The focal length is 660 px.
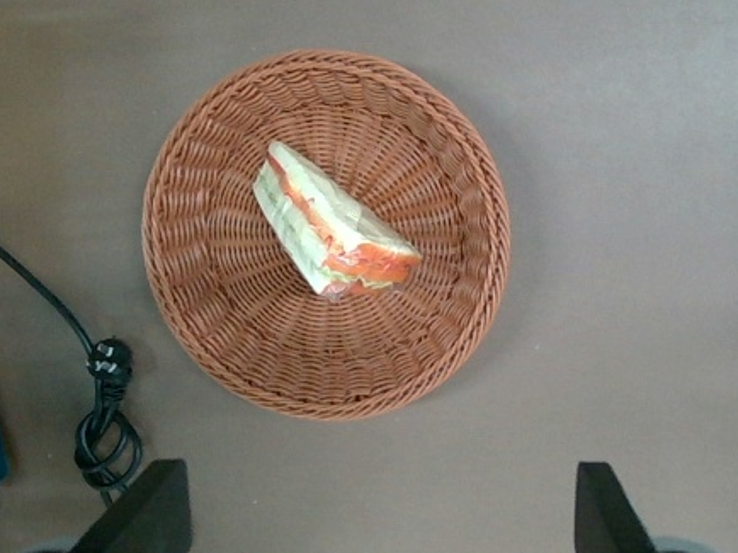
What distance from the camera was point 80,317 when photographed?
0.628 metres

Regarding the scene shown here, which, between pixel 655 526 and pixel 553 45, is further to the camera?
pixel 655 526

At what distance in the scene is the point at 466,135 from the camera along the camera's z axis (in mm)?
496

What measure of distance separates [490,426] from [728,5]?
407mm

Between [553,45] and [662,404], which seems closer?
[553,45]

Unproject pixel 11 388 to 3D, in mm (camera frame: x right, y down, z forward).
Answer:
(-330, 104, 651)

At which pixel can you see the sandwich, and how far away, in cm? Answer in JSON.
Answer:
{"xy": [332, 223], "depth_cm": 46.0}

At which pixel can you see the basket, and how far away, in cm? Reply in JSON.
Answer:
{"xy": [210, 152], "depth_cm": 54.9}

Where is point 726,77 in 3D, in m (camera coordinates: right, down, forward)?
(0.294, -0.164, 0.509)

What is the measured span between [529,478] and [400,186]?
0.290m

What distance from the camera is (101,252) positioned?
0.615 metres

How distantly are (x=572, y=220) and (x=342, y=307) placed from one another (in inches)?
8.27

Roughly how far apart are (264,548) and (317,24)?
0.480m

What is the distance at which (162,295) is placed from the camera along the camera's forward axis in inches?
21.82

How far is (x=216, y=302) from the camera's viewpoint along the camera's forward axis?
579 mm

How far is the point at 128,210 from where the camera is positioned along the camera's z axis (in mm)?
604

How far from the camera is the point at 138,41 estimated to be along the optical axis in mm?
577

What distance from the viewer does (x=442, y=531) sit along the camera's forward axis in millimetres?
614
